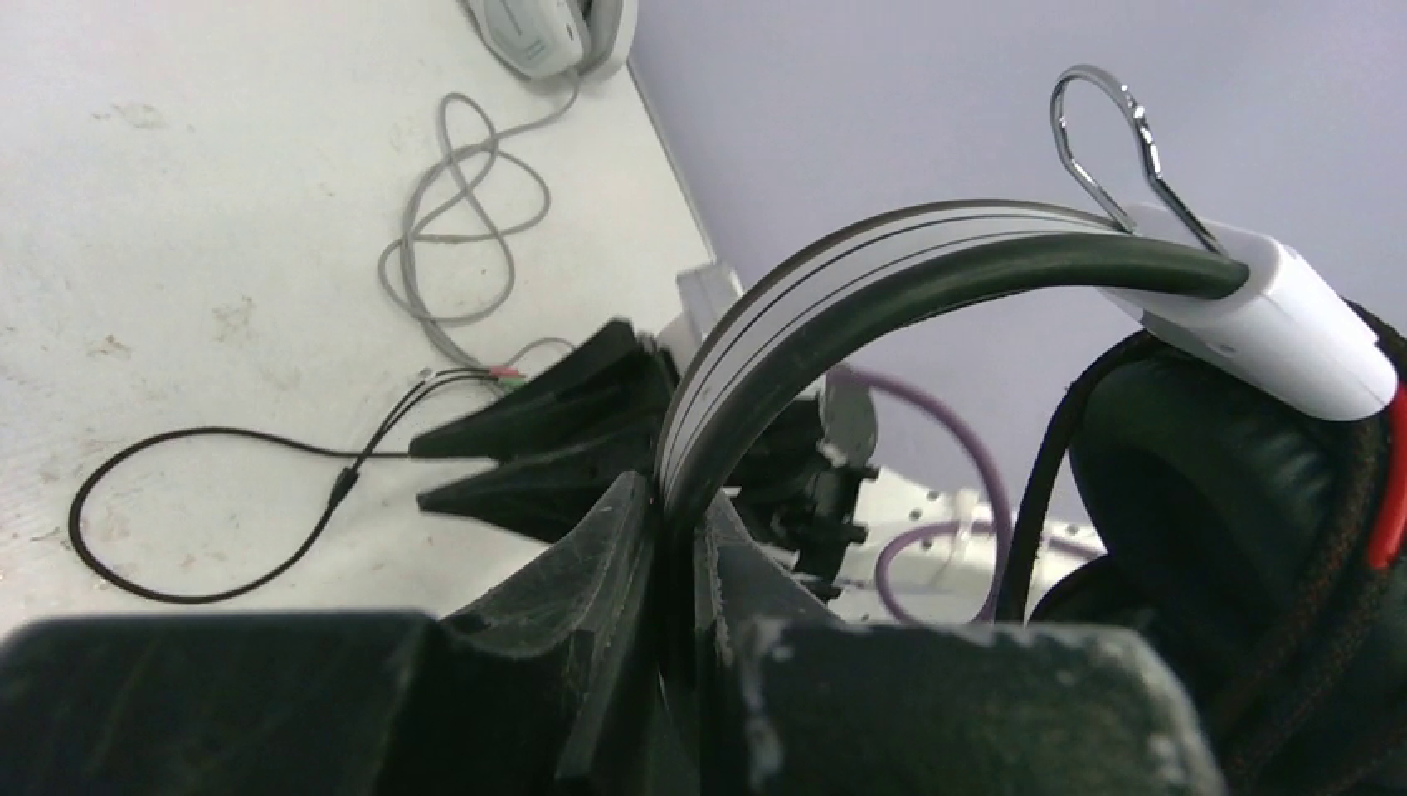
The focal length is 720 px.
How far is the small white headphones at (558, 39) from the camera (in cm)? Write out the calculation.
Physical size ≈ 14.0 cm
Endpoints: (485, 39), (631, 39)
Size in the image = 631 - 485 = 146 px
Depth = focal length * physical size / size in the image = 720 * 14.0 / 146 = 69.0 cm
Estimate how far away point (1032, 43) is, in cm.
64.9
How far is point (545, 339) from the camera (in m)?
0.656
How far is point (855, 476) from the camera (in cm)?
39.3
